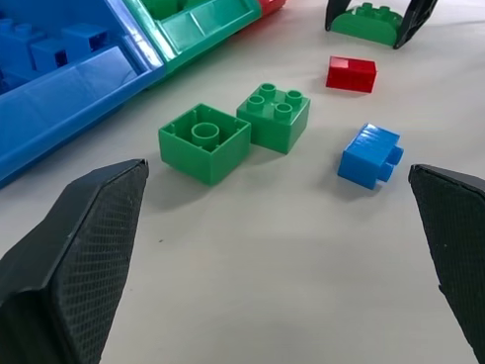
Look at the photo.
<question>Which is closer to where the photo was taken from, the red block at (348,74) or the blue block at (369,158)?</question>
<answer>the blue block</answer>
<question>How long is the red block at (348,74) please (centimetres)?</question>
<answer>3.0 centimetres</answer>
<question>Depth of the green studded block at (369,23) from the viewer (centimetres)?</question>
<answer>33.2 centimetres</answer>
